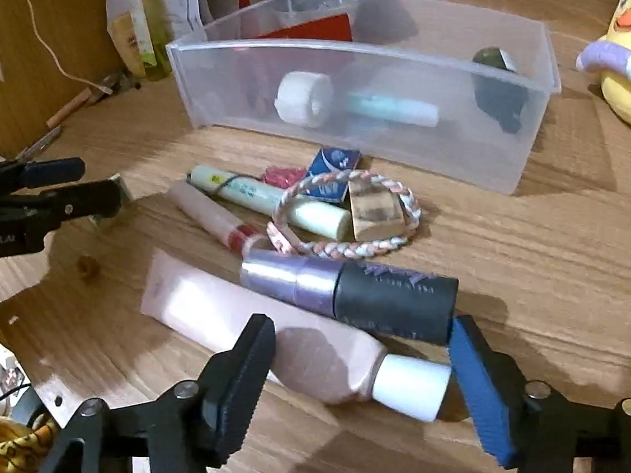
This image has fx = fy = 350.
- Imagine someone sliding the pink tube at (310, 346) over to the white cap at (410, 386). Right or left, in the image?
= right
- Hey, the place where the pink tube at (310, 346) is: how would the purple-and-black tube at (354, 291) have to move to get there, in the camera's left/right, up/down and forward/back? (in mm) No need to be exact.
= left by 15, down by 19, back by 7
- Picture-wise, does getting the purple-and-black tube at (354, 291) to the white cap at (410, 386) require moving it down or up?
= down
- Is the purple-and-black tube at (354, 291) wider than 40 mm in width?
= No.
